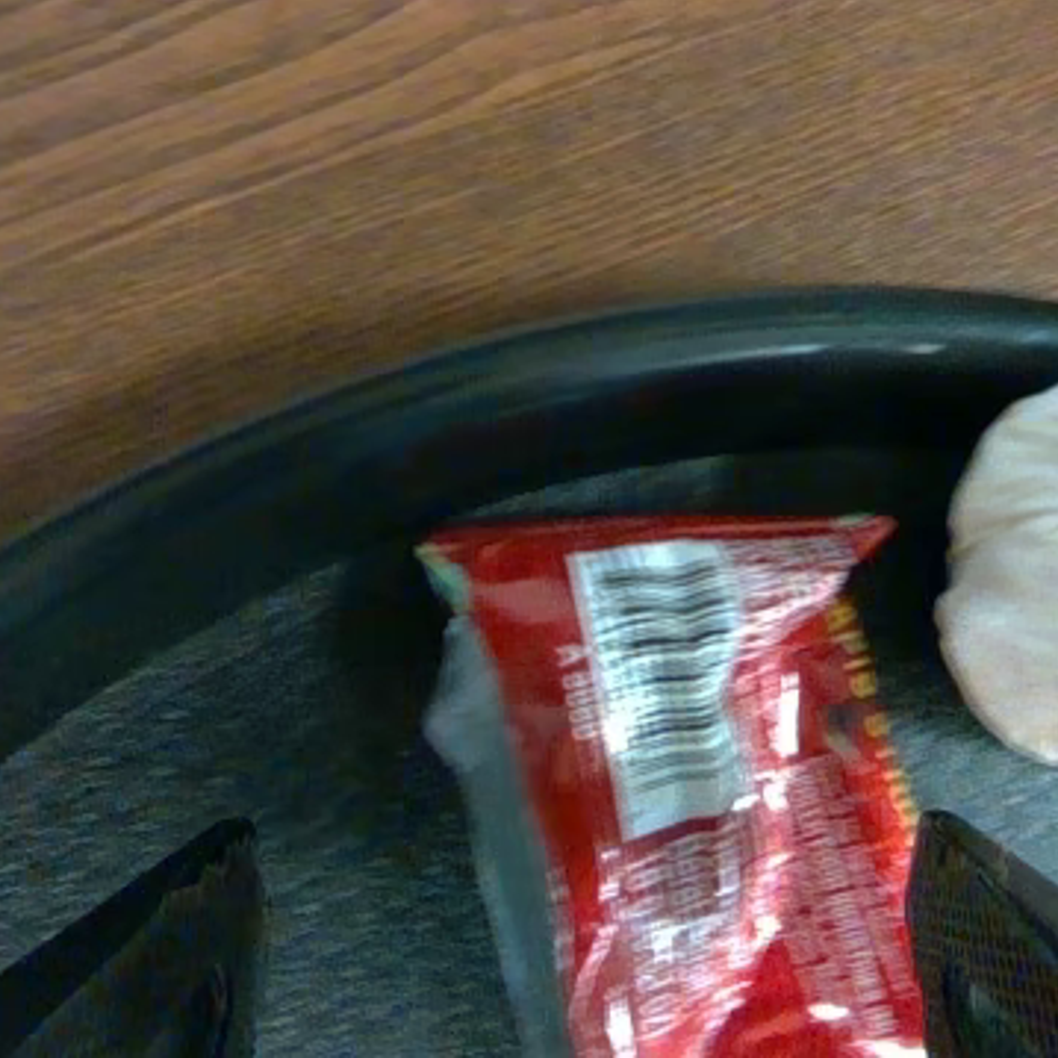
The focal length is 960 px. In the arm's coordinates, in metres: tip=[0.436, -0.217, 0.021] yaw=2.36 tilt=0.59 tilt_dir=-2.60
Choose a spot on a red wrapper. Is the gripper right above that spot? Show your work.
Red wrapper: at (661, 632)
Where the gripper would land: (578, 854)
Offset right in the picture ≈ 0.009 m
Offset up in the picture ≈ 0.024 m
Picture right, in the arm's axes = (cos(yaw), sin(yaw)) = (cos(2.36), sin(2.36)) = (-0.710, 0.704)
Picture up, in the arm's axes = (-sin(yaw), cos(yaw)) = (-0.704, -0.710)
Move = offset right × picture right + offset up × picture up = 0.009 × (-0.710, 0.704) + 0.024 × (-0.704, -0.710) = (-0.023, -0.011) m
Target = tip + move = (0.436, -0.217) + (-0.023, -0.011) = (0.413, -0.228) m
Distance to move = √((-0.023)² + (-0.011)²) = 0.025 m
Lined up (within 0.02 m)? 0.025 ≥ 0.02, so no
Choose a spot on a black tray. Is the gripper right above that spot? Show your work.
Black tray: at (210, 617)
Where the gripper would land: (578, 854)
Offset right in the picture ≈ -0.042 m
Offset up in the picture ≈ 0.025 m
Picture right, in the arm's axes = (cos(yaw), sin(yaw)) = (cos(2.36), sin(2.36)) = (-0.710, 0.704)
Picture up, in the arm's axes = (-sin(yaw), cos(yaw)) = (-0.704, -0.710)
Move = offset right × picture right + offset up × picture up = -0.042 × (-0.710, 0.704) + 0.025 × (-0.704, -0.710) = (0.012, -0.047) m
Target = tip + move = (0.436, -0.217) + (0.012, -0.047) = (0.448, -0.264) m
Distance to move = √(0.012² + (-0.047)²) = 0.049 m
Lined up (within 0.02 m)? 0.049 ≥ 0.02, so no
